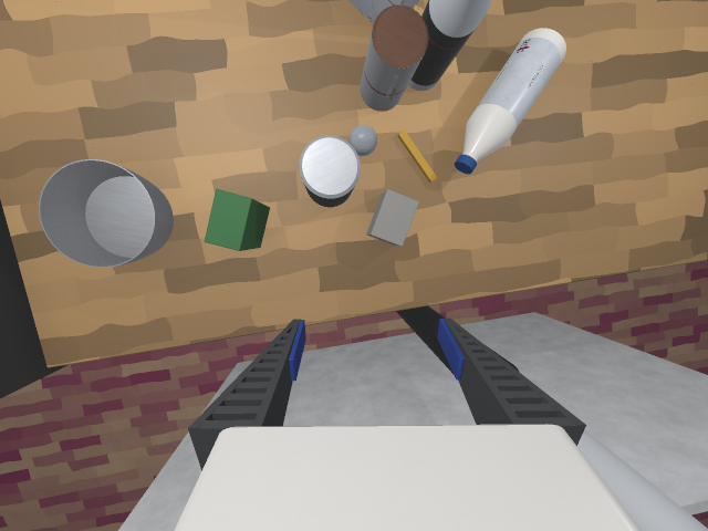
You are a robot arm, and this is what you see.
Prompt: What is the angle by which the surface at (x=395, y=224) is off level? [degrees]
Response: 0

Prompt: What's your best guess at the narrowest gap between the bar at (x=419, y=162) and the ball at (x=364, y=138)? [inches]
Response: 1.6

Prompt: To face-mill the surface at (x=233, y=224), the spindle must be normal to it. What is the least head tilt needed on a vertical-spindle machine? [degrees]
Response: 0

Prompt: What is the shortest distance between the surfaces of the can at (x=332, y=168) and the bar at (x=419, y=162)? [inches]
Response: 3.8

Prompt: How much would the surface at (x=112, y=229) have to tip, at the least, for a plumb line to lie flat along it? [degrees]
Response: 90

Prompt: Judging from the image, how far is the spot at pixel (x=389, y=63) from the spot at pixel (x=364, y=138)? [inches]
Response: 3.8

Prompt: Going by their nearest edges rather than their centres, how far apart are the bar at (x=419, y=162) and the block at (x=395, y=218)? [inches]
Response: 1.9

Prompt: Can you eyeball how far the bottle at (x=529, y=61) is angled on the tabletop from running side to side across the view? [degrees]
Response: 56

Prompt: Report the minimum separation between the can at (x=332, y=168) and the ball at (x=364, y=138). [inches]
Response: 0.8

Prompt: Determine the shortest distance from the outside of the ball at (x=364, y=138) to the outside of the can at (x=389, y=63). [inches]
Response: 1.4

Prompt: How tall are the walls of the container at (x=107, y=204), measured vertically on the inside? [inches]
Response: 2.3

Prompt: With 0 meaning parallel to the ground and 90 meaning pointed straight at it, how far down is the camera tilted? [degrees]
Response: 82

